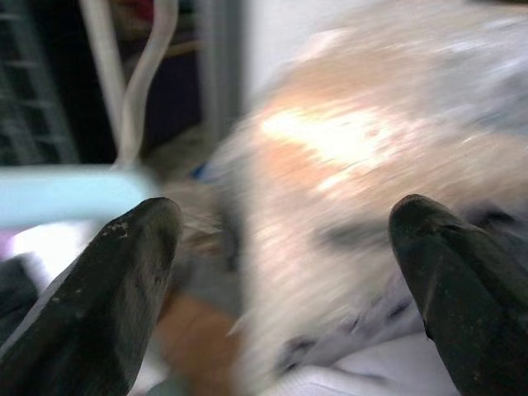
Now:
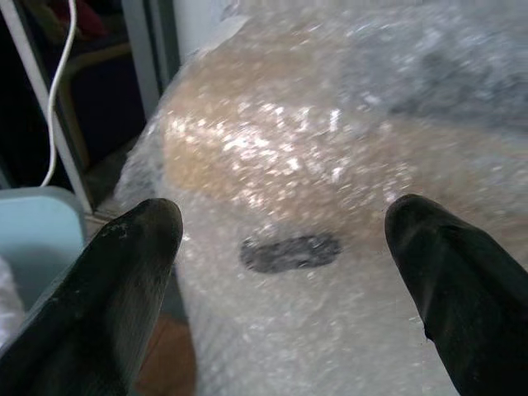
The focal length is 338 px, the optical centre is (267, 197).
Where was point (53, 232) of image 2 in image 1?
hidden
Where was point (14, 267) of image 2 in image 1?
hidden
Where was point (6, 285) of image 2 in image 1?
hidden
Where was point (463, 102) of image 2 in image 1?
out of view
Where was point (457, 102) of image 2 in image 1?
out of view
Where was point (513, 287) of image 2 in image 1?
on the gripper
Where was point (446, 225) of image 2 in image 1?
on the gripper
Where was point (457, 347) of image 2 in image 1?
on the gripper
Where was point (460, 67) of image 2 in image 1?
out of view
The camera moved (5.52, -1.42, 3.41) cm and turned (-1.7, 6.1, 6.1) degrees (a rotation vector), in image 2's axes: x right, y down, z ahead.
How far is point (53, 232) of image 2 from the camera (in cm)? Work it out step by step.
Match in image 1: hidden, so can't triangulate
Depth ≈ 39.1 cm
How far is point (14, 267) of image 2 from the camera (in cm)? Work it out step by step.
Match in image 1: hidden, so can't triangulate
Depth ≈ 38.2 cm
